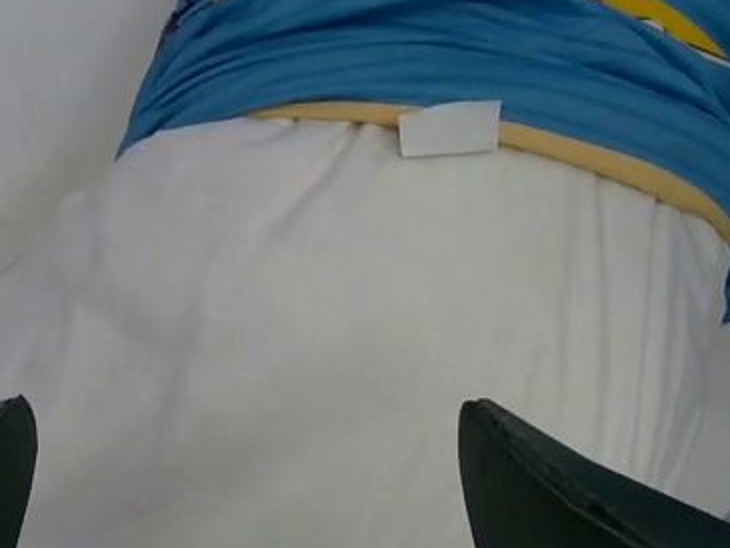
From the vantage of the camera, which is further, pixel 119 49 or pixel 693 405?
pixel 119 49

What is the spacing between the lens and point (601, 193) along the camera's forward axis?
35.5 centimetres

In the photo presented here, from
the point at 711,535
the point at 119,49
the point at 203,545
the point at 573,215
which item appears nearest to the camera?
the point at 711,535

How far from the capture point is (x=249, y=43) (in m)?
0.323

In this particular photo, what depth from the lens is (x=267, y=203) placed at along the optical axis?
0.978ft

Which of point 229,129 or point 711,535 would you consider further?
point 229,129

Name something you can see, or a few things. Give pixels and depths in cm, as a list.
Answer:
- pillow (301,315): 28.5 cm
- pillowcase (501,35): 35.1 cm

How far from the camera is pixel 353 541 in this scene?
263mm

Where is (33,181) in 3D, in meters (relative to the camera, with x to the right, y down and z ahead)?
(-0.202, -0.057, 0.463)

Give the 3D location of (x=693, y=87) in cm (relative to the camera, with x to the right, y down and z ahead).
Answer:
(14.7, -8.4, 37.9)

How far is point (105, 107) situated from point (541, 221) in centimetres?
29.9

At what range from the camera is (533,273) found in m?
0.329

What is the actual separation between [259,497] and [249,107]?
0.509ft

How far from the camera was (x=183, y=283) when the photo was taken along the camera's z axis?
0.273 metres

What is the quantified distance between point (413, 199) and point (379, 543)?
0.437ft

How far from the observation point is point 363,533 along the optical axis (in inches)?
10.52

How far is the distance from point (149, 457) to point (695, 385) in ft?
0.789

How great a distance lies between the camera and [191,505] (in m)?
0.245
